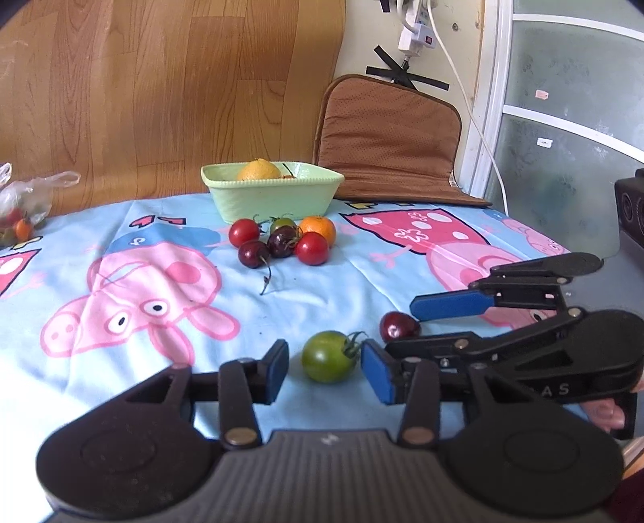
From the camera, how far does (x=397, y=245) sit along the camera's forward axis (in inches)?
12.58

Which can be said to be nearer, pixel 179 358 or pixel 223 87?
pixel 179 358

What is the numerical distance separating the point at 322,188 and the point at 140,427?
1.063 ft

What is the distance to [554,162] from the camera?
1.605 feet

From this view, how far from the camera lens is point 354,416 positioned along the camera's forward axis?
0.461 ft

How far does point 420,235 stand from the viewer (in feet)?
1.14

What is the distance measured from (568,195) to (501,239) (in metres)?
0.30

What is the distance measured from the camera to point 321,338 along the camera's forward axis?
0.15 metres

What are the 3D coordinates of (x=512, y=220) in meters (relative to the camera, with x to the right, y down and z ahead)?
(0.372, -0.113, 0.520)

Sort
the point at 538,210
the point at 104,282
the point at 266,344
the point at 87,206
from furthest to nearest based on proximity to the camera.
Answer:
the point at 538,210, the point at 87,206, the point at 104,282, the point at 266,344

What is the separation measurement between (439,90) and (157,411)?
760mm

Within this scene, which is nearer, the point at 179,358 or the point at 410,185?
the point at 179,358

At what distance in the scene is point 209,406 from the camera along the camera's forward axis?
131 millimetres

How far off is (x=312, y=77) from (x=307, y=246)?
1.281 feet

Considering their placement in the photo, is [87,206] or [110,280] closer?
[110,280]

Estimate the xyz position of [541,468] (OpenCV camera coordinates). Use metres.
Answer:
(0.044, 0.040, 0.041)

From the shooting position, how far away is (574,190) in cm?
46.3

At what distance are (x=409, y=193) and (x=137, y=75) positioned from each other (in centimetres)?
51.7

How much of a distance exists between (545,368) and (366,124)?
21.77 inches

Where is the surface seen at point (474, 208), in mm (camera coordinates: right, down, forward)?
(287, -133, 534)

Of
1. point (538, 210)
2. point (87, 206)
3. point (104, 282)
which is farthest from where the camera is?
point (538, 210)

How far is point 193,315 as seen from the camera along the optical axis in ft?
0.61

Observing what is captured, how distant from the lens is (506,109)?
559 millimetres
